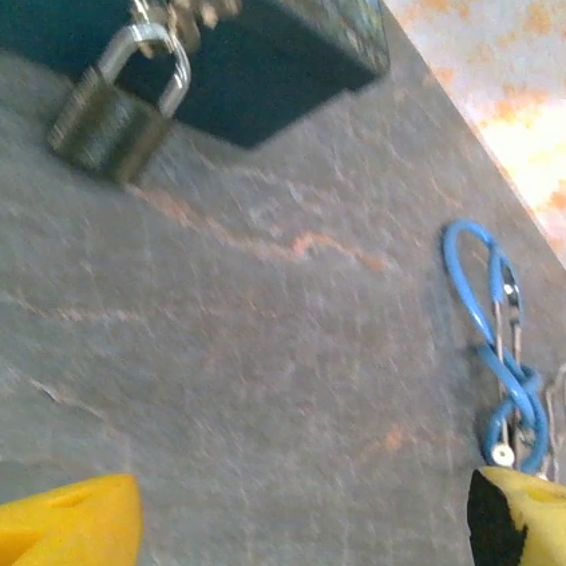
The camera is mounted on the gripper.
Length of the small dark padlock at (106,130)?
5.1 cm.

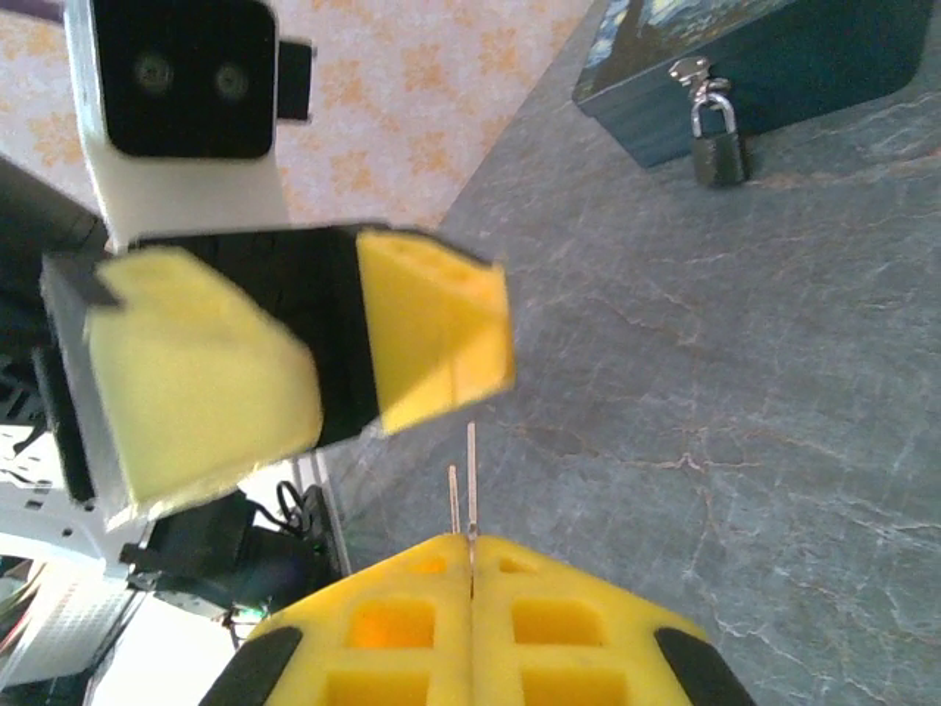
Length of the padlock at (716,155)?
5.2 cm.

